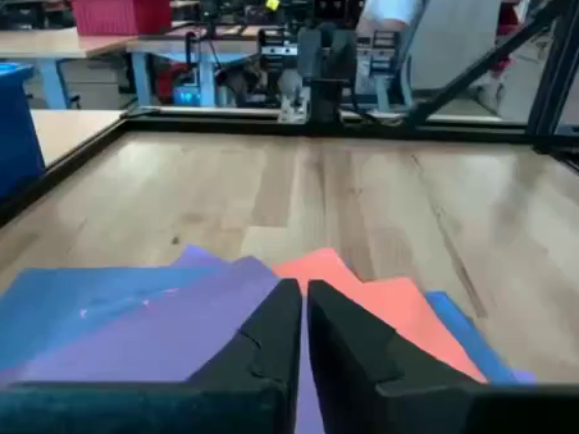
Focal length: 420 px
need distance the point at (440, 218) to the point at (5, 346)
(Unit: inches) Format: JSON Answer: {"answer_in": 16.9}
How far away from the viewer does the point at (440, 218) sit? (Unit: inches) Format: JSON Answer: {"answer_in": 18.6}
Could you figure out which of the point at (368, 249) and the point at (108, 172) is farther away? Format: JSON Answer: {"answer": "point at (108, 172)"}
Can you tell how far the point at (159, 215) is from the camera? (Unit: inches) Format: JSON Answer: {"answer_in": 18.2}
